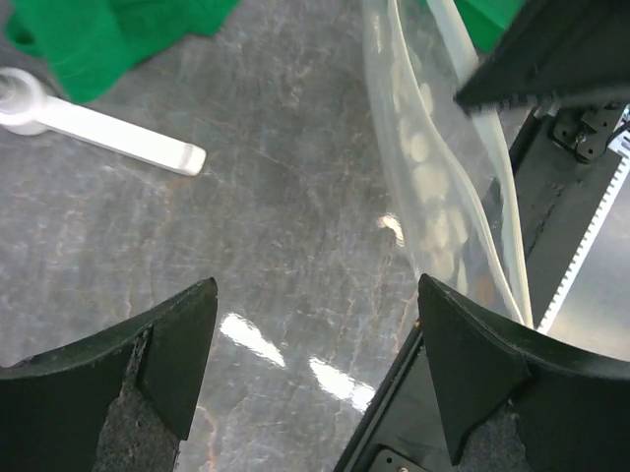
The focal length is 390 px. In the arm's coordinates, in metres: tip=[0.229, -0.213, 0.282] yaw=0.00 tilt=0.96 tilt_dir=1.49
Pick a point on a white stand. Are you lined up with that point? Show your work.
White stand: pixel (30, 112)
Going straight down, the gripper lands at: (293, 273)
Gap right in the picture ≈ -0.254 m
Gap up in the picture ≈ 0.156 m
Picture right, in the arm's axes = (cos(yaw), sin(yaw)) = (cos(0.00), sin(0.00)) = (1.000, 0.000)
Picture up, in the arm's axes = (-sin(yaw), cos(yaw)) = (0.000, 1.000)
Move = gap right × picture right + gap up × picture up = -0.254 × (1.000, 0.000) + 0.156 × (0.000, 1.000) = (-0.254, 0.156) m
Goal = tip + move = (0.229, -0.213) + (-0.254, 0.156) = (-0.025, -0.057) m
Distance to move = √((-0.254)² + 0.156²) = 0.298 m
Lined up (within 0.02 m)? 0.298 ≥ 0.02, so no
